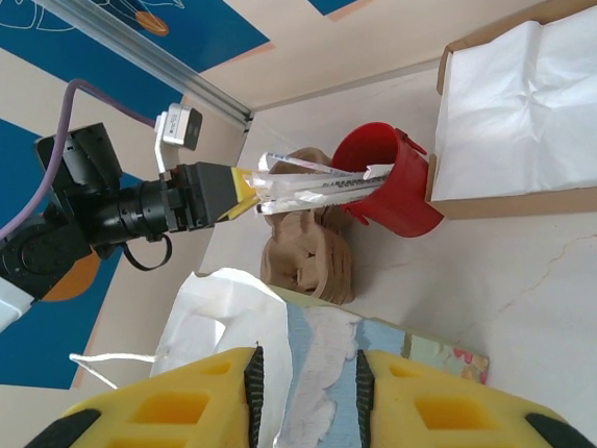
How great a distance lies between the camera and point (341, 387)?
0.823ft

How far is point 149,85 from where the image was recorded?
826mm

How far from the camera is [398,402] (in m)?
0.066

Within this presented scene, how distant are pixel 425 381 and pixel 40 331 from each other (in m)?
0.816

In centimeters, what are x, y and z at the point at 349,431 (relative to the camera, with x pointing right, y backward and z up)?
(3.2, -25.6, -13.0)

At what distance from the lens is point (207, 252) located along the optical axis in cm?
82.4

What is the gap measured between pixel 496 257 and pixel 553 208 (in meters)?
0.072

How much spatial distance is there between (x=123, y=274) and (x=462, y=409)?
0.832 m

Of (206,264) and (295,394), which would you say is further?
(206,264)

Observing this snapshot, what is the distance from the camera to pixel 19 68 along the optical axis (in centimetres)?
68.0

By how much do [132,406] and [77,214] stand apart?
39.8 cm

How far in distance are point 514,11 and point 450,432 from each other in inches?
21.55

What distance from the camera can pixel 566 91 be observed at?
0.374 m

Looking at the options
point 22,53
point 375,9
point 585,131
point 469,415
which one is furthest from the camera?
point 22,53

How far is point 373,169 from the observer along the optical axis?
1.343 ft

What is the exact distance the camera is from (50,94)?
71.1 cm

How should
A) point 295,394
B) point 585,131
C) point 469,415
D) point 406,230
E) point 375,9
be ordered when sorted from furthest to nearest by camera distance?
point 375,9 → point 406,230 → point 585,131 → point 295,394 → point 469,415

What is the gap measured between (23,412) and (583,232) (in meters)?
0.868

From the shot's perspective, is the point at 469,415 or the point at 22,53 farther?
the point at 22,53

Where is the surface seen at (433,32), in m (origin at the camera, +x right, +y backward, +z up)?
(0.182, -0.541, 0.256)

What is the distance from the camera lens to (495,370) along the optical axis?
1.239 ft

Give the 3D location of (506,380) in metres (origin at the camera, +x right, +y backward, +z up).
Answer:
(0.189, -0.368, -0.143)
